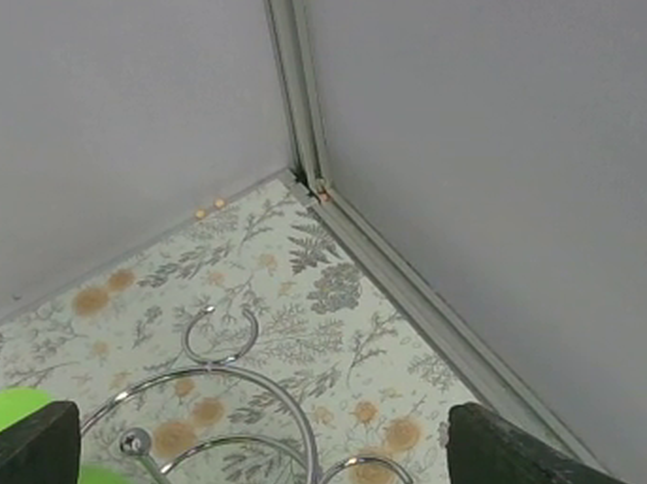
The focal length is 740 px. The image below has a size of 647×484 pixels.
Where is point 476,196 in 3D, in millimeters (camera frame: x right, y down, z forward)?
(124, -35, 624)

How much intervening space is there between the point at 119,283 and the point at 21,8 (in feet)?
0.956

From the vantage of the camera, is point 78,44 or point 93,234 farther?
point 93,234

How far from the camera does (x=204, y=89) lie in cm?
76.5

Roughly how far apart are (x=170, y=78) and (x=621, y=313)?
0.465 m

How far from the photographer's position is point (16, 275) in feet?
2.517

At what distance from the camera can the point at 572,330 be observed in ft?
1.924

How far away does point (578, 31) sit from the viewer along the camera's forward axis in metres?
0.440

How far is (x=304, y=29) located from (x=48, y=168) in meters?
0.286

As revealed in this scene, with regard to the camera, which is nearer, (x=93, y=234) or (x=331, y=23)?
(x=331, y=23)

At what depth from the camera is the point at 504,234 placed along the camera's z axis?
2.005 ft

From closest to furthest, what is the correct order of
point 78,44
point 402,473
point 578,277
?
point 578,277 → point 402,473 → point 78,44

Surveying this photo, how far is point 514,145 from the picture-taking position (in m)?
0.544

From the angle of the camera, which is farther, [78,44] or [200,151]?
[200,151]

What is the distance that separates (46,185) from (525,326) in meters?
0.473

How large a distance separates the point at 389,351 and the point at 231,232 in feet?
0.772

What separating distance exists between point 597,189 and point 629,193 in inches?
1.05

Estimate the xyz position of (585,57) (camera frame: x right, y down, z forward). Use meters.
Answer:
(0.147, -0.103, 0.444)

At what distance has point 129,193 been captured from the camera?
2.583ft

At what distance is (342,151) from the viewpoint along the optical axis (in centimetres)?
82.4

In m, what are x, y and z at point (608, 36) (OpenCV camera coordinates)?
(0.151, -0.109, 0.422)

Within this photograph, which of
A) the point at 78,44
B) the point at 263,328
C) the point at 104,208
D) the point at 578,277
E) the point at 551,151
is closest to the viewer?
the point at 551,151

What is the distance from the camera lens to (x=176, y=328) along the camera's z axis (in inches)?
28.79
